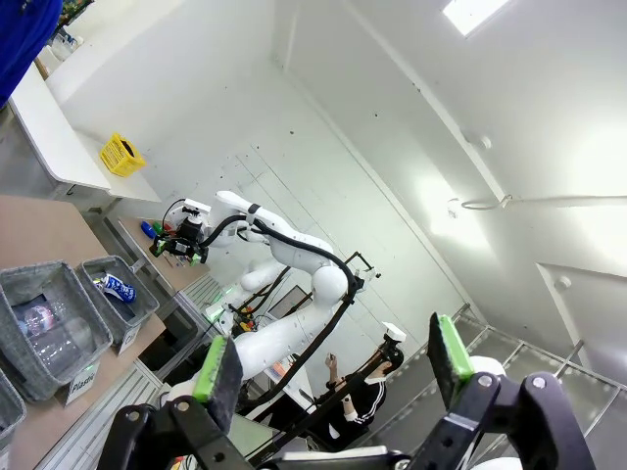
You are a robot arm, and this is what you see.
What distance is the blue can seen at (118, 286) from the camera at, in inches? 37.6 inches
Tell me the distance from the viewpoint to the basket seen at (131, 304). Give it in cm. 102.6 centimetres
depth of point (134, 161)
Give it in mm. 2185 millimetres
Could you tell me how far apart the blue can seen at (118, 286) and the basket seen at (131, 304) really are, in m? 0.097 metres
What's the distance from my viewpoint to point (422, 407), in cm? 319.5 centimetres
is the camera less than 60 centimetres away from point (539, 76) No
